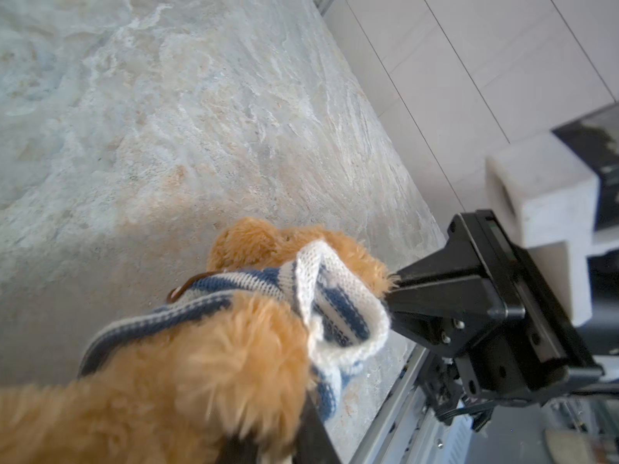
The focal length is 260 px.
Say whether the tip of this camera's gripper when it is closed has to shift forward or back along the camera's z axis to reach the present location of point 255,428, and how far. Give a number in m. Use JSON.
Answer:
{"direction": "back", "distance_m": 0.025}

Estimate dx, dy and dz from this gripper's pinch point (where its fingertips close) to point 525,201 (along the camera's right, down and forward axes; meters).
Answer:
(0.087, -0.065, 0.011)

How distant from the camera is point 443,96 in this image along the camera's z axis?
641 mm

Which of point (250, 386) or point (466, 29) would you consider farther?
point (466, 29)

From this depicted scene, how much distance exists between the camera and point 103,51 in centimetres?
24.5

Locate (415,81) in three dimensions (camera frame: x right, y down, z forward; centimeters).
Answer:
(24.0, -32.5, 66.2)

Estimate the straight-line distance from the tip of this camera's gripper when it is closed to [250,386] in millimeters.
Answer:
24

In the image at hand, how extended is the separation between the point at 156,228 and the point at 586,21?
2.407 feet

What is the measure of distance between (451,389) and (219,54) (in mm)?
552

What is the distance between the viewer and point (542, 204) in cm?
10.1

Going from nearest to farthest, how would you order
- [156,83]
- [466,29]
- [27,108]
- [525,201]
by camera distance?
1. [525,201]
2. [27,108]
3. [156,83]
4. [466,29]

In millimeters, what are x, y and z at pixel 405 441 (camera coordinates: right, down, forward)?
(111, 231, 310)

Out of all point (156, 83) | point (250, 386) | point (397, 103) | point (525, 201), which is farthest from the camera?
point (397, 103)

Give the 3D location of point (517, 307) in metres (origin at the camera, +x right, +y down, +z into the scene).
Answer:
(0.104, 0.036, 0.145)

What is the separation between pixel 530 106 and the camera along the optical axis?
576mm

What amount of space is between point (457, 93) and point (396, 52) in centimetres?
16.9

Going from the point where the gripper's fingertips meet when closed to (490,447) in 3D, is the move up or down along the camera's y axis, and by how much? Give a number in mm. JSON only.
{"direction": "down", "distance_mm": 259}

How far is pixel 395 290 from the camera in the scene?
176mm

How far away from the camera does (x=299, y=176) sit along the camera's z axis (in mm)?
375

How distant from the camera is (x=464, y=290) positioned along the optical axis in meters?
0.16

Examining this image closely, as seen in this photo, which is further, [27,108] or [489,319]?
[27,108]

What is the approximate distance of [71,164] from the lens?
18.7 cm

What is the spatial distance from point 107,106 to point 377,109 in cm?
63.8

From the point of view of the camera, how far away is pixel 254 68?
405 millimetres

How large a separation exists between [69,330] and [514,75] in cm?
77.3

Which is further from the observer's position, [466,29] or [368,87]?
[368,87]

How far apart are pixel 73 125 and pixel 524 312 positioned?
0.34m
